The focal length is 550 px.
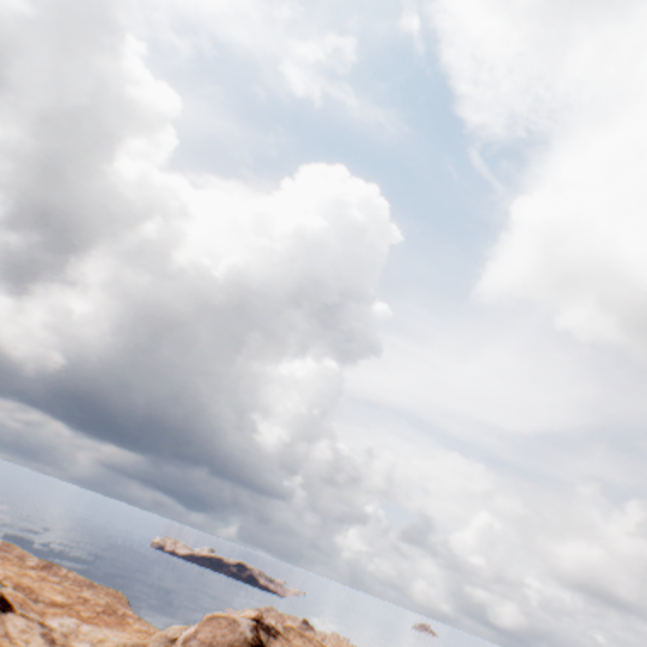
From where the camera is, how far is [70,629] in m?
45.6

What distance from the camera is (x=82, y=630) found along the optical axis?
46.2m

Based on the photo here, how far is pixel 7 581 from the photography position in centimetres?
4896

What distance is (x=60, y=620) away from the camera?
4608 centimetres

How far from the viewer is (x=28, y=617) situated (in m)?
34.1

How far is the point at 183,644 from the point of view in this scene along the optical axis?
45.1 m

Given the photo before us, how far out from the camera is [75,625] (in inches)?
1831

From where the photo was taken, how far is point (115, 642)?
149ft

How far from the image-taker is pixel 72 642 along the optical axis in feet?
114
